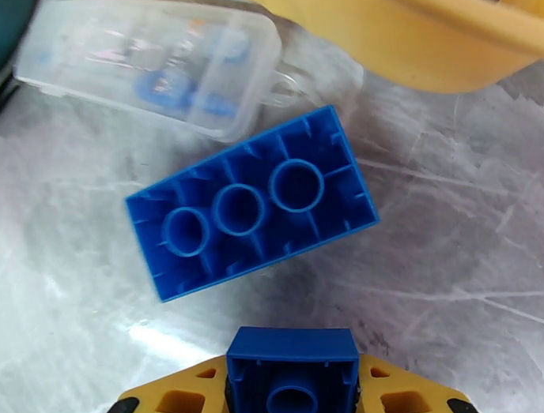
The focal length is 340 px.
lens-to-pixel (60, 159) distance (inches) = 4.8
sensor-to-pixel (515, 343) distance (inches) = 3.6
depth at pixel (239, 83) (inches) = 3.7
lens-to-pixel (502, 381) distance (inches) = 3.6
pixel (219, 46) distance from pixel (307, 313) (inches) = 3.5
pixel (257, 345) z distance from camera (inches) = 2.9
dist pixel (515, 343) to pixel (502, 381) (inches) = 0.7
